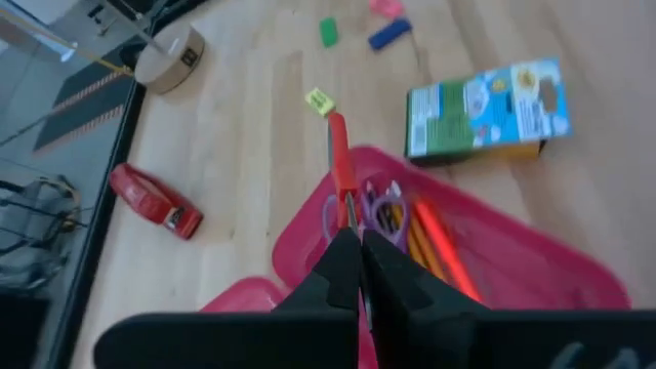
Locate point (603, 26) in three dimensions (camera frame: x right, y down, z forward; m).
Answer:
(0.225, -0.134, 0.272)

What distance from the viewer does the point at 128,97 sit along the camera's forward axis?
24.09 inches

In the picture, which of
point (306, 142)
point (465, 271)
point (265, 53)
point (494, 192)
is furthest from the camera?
point (265, 53)

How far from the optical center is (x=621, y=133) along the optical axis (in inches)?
9.25

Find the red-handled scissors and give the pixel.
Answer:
[340,174]

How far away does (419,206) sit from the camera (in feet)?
0.872

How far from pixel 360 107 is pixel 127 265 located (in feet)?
1.209

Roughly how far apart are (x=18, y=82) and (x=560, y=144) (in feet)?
20.018

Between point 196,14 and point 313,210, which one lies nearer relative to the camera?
point 313,210

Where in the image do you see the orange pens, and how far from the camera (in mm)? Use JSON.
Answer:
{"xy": [441, 241], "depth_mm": 250}

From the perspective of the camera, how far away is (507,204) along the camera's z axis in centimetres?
25.2

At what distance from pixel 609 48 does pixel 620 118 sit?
66mm

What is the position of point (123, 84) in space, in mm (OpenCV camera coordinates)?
(-1811, -904, 2875)

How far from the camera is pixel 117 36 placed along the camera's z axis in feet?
11.219

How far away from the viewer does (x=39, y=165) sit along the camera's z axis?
3.046m

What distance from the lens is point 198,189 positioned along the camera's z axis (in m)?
0.435

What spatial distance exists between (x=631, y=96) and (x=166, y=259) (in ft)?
1.581

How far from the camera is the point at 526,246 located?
229mm

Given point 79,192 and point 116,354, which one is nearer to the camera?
point 116,354
